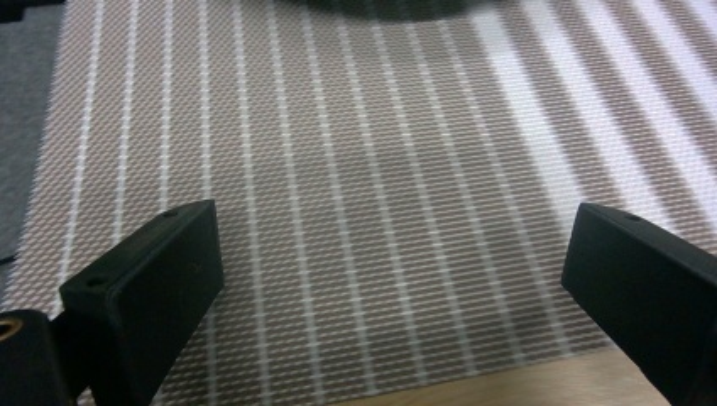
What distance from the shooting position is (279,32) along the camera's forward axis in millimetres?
137

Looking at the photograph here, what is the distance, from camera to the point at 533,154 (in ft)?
0.387

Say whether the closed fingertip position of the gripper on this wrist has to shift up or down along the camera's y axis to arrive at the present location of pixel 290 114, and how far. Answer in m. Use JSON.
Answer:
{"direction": "up", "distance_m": 0.037}

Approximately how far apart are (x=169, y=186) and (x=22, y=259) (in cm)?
4.3

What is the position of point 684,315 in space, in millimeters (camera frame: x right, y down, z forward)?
(54, 18, 60)

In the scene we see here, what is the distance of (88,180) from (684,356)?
14.9 cm

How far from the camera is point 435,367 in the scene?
0.092 m

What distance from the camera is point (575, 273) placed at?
0.280 feet

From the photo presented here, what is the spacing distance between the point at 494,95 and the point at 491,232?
0.167 ft

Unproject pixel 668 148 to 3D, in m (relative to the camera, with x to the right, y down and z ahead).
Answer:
(0.103, -0.018, 0.120)

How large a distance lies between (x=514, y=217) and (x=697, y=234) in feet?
0.179

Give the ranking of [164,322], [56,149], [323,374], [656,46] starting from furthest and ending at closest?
[656,46], [56,149], [323,374], [164,322]

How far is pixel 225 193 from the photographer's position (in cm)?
11.0

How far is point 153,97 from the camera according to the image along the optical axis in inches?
4.89

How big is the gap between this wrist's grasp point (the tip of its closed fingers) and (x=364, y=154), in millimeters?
24

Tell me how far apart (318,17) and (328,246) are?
0.091 m

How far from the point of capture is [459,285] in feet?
0.330

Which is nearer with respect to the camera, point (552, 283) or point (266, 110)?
point (552, 283)

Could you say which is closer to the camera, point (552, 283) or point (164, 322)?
point (164, 322)

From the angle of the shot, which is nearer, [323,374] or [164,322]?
[164,322]

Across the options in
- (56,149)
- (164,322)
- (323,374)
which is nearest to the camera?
(164,322)

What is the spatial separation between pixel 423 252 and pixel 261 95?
7.5cm

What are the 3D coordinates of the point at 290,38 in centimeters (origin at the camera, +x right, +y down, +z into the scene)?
(-2.5, -6.1, 13.6)

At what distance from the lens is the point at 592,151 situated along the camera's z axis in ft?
0.390

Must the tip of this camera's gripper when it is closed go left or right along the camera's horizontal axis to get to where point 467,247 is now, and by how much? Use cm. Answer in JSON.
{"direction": "right", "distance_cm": 2.2}

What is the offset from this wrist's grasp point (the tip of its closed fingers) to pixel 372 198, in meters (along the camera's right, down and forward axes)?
(-0.005, -0.009, -0.003)

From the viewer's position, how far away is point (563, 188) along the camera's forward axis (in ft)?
0.372
